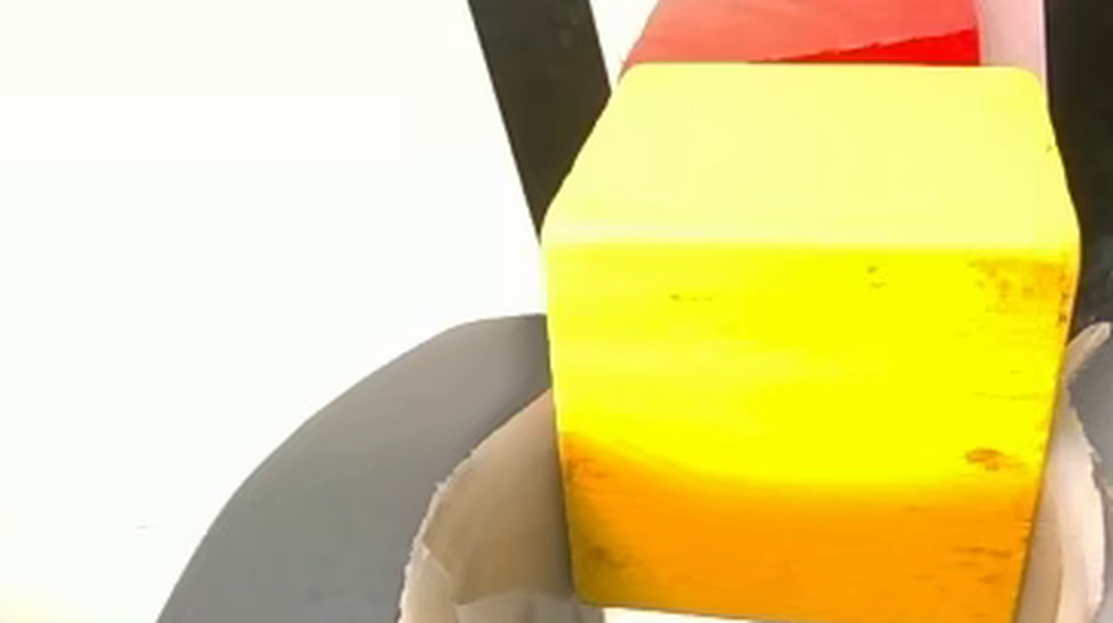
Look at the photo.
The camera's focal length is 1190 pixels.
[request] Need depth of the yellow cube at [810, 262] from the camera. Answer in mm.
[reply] Estimated at 88 mm.
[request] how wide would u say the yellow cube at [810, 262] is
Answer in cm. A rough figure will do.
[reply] roughly 4 cm
